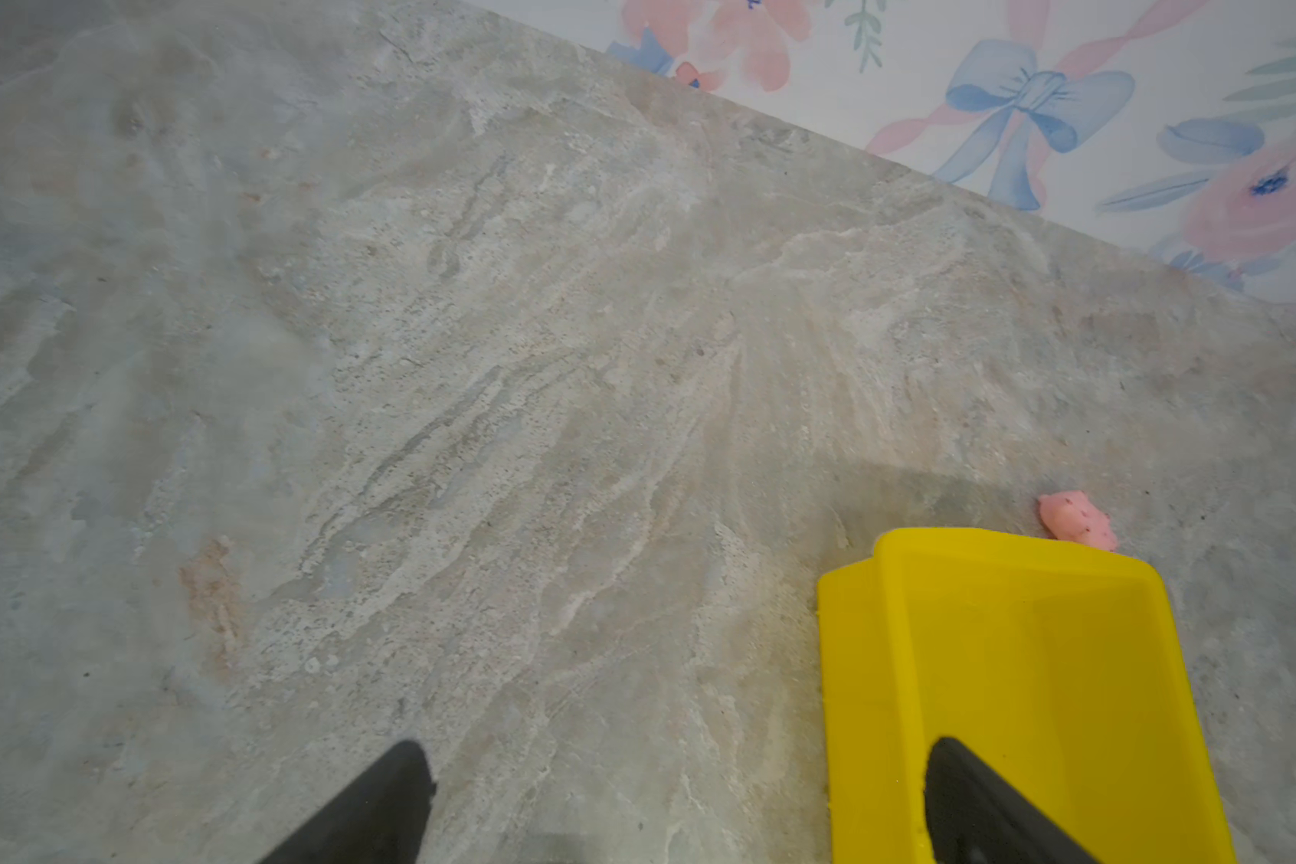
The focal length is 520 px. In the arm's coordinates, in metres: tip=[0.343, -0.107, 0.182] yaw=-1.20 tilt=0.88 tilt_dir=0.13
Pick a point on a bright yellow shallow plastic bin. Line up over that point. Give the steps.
Bright yellow shallow plastic bin: at (999, 639)
Spot straight below the gripper: (576, 717)
Gap right in the picture ≈ 0.258 m
Gap up in the picture ≈ 0.037 m
Picture right, in the arm's axes = (cos(yaw), sin(yaw)) = (cos(-1.20), sin(-1.20)) = (0.362, -0.932)
Picture up, in the arm's axes = (-sin(yaw), cos(yaw)) = (0.932, 0.362)
Move = gap right × picture right + gap up × picture up = 0.258 × (0.362, -0.932) + 0.037 × (0.932, 0.362) = (0.128, -0.227) m
Target = tip + move = (0.343, -0.107) + (0.128, -0.227) = (0.471, -0.334) m
Length of the move = √(0.128² + (-0.227)²) = 0.261 m
Lined up already (within 0.02 m)? 0.261 ≥ 0.02, so no
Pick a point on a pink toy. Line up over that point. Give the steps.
Pink toy: at (1075, 522)
Spot straight below the gripper: (576, 717)
Gap right in the picture ≈ 0.320 m
Gap up in the picture ≈ 0.106 m
Picture right, in the arm's axes = (cos(yaw), sin(yaw)) = (cos(-1.20), sin(-1.20)) = (0.362, -0.932)
Picture up, in the arm's axes = (-sin(yaw), cos(yaw)) = (0.932, 0.362)
Move = gap right × picture right + gap up × picture up = 0.320 × (0.362, -0.932) + 0.106 × (0.932, 0.362) = (0.215, -0.260) m
Target = tip + move = (0.343, -0.107) + (0.215, -0.260) = (0.558, -0.367) m
Length of the move = √(0.215² + (-0.260)²) = 0.337 m
Lined up already (within 0.02 m)? 0.337 ≥ 0.02, so no
